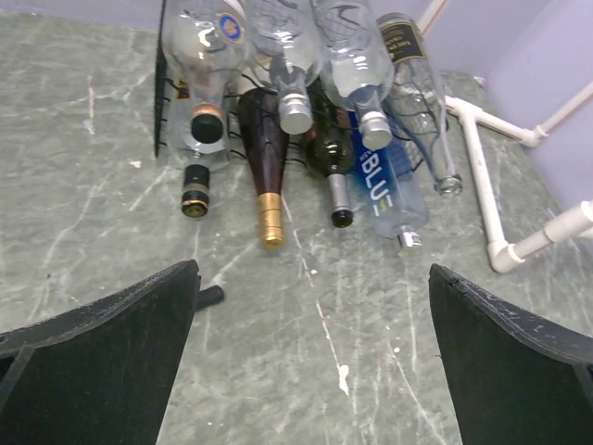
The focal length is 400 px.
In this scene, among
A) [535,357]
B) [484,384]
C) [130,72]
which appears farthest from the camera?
[130,72]

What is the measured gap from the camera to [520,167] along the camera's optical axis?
80.2cm

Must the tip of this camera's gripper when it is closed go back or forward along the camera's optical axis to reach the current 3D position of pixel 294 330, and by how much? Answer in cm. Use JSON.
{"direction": "forward", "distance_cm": 31.3}

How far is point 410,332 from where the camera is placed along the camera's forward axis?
50.9cm

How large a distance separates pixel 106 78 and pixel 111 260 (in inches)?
10.97

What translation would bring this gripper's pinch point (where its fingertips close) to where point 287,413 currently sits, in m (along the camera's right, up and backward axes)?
(-0.015, -0.179, -0.265)

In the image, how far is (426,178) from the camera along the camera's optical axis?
0.681 meters

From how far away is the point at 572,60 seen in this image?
30.74 inches

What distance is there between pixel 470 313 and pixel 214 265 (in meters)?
0.400

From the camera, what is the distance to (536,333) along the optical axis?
80 mm

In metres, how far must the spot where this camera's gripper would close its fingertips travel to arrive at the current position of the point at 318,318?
0.346

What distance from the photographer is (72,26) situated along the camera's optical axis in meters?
0.602

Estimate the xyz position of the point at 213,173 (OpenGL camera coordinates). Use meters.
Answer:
(-0.109, 0.065, -0.544)

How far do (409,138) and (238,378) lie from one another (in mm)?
373

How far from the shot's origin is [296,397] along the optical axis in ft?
1.392

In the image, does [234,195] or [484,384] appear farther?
[234,195]

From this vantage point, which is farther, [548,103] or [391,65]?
[548,103]

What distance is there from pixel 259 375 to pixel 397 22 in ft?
1.620

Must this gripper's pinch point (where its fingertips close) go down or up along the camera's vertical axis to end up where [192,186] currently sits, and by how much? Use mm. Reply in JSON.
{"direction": "up", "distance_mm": 57}

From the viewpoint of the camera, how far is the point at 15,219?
0.434m

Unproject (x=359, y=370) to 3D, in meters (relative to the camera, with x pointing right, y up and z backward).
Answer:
(0.075, -0.173, -0.462)

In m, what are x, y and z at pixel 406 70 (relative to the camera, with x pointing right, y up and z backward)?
(0.143, 0.196, -0.507)

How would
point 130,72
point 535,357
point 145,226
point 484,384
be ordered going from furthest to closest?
1. point 130,72
2. point 145,226
3. point 484,384
4. point 535,357

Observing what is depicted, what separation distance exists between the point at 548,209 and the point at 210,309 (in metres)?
0.683

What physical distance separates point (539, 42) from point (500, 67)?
10.4 cm

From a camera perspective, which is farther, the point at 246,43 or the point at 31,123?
the point at 31,123

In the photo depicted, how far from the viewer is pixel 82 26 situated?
60.8 centimetres
